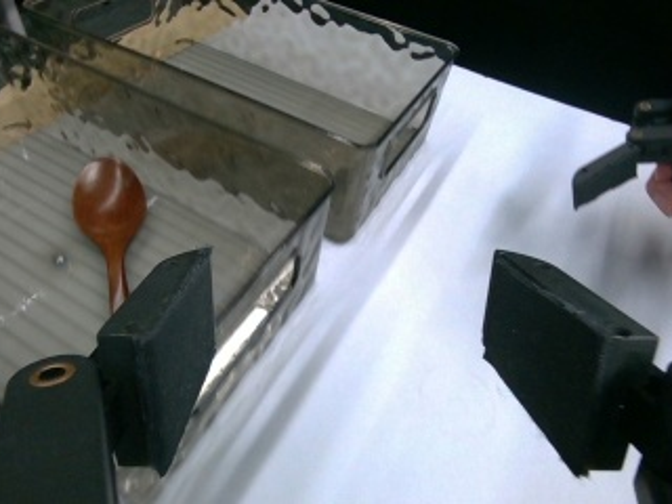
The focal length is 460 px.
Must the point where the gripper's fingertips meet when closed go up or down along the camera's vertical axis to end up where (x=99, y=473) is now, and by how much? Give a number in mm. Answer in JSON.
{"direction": "down", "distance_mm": 16}

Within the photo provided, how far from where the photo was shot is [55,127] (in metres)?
0.310

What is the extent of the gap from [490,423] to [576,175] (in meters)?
0.144

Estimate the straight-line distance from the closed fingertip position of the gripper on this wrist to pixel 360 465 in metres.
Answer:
0.131

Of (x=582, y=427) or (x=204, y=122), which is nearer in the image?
(x=582, y=427)

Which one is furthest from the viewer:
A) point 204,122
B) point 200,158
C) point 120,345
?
point 200,158

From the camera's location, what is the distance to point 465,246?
307mm

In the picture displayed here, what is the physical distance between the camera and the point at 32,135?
31.4 centimetres

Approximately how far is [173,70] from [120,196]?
0.080m

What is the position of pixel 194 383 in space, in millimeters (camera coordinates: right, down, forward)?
(-27, 25, 84)

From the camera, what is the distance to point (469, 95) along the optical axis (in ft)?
1.411

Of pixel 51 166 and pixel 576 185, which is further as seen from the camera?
pixel 51 166

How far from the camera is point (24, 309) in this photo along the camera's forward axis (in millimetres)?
229

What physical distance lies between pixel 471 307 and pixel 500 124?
20.3cm

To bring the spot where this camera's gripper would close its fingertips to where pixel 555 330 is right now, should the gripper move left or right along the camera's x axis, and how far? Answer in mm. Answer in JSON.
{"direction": "right", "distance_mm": 34}

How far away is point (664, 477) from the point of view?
0.064 m

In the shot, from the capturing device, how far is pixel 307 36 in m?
0.376

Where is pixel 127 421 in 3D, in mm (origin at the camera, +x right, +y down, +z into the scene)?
(-32, 26, 68)

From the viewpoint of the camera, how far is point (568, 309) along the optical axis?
7.6cm

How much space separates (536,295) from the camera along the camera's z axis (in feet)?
0.274

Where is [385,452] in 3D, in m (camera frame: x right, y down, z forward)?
(0.023, 0.094, 0.214)

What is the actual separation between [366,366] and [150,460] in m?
0.179

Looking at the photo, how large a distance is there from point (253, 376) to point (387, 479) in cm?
7.9

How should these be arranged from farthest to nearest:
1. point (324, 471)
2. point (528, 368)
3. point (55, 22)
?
point (55, 22) > point (324, 471) > point (528, 368)

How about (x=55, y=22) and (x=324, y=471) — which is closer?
(x=324, y=471)

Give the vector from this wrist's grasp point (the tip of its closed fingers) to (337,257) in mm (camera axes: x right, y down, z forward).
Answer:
(-3, -4, 171)

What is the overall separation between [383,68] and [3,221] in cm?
28.6
